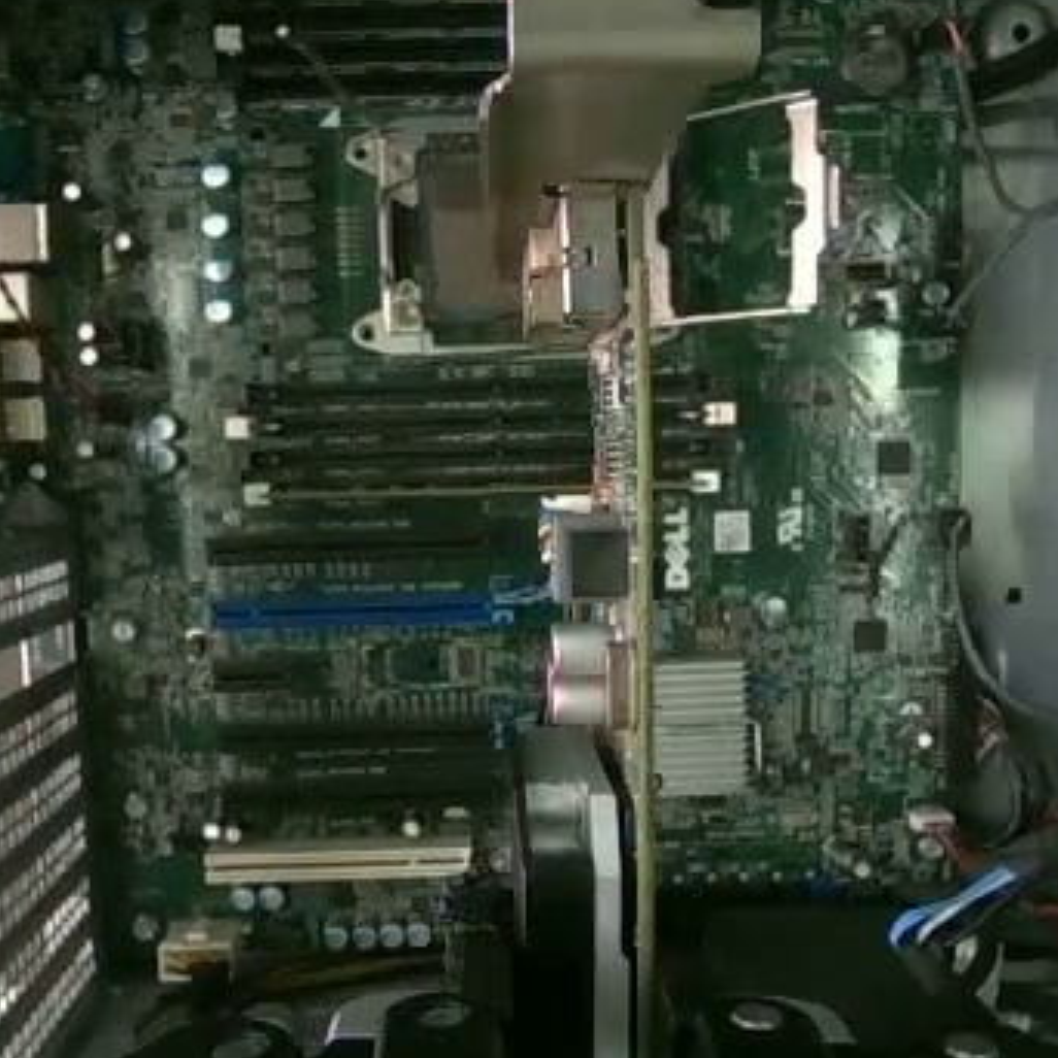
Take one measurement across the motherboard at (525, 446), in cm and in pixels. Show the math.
True size ≈ 30.0 cm
Endpoints: (9, 478), (954, 420)
Size in the image = √((954 − 9)² + (478 − 420)²) = 947 px
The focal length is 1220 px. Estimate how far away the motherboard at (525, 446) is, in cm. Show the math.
Depth = focal length × true size ÷ size in the image = 1220 × 30.0 ÷ 947 = 38.6 cm
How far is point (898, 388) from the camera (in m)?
0.393
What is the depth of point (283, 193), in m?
0.374
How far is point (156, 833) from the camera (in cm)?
40.2
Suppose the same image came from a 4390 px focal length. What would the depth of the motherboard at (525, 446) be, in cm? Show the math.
Depth = focal length × true size ÷ size in the image = 4390 × 30.0 ÷ 947 = 139.1 cm
